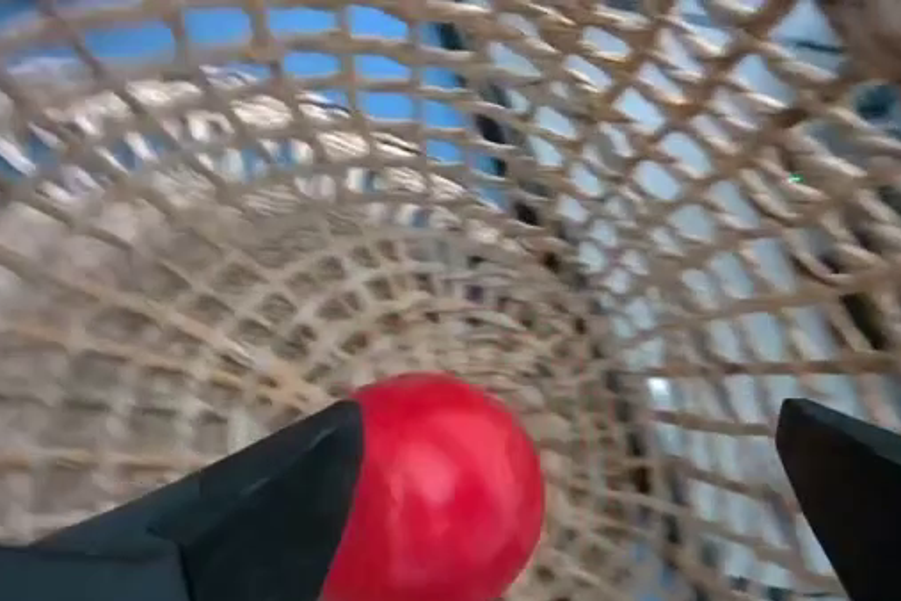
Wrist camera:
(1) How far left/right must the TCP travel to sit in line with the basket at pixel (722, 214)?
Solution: Just about 67 mm right.
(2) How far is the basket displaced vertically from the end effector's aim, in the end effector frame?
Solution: A correction of 18 mm up.
